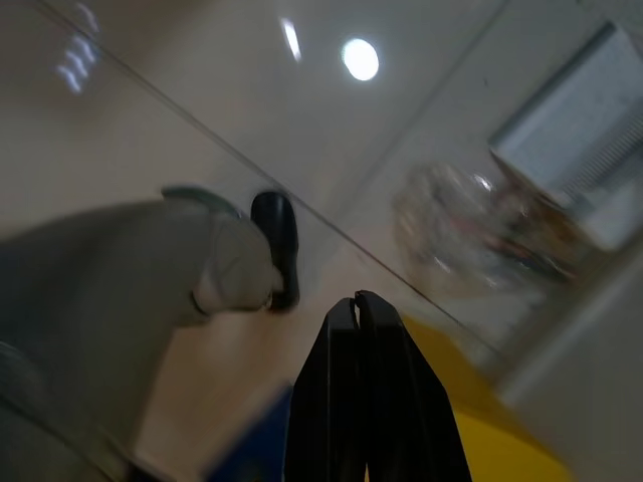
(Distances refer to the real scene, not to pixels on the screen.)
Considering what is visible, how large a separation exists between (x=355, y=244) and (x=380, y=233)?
0.045 metres

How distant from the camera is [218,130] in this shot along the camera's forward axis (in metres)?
0.607

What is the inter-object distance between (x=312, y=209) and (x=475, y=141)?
0.255 meters

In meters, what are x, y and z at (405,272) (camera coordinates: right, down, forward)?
(0.130, 0.058, 0.617)

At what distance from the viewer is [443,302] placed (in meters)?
0.616

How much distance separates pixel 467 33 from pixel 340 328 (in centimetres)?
59.2

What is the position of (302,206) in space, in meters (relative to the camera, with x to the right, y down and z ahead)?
(-0.027, -0.044, 0.637)

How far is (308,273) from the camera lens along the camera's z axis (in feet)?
2.144

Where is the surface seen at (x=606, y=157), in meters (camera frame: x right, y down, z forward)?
(0.343, -0.092, 0.482)

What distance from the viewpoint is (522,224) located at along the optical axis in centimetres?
54.8

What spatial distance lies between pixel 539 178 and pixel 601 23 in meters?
0.205

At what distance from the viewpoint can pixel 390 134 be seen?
1.932 feet

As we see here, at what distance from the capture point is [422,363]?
0.078 meters

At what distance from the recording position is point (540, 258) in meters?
0.556

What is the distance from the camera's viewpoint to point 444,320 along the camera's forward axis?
0.630m

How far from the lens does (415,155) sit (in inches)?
22.92

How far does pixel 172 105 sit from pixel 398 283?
0.432m

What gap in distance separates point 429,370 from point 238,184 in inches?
22.89
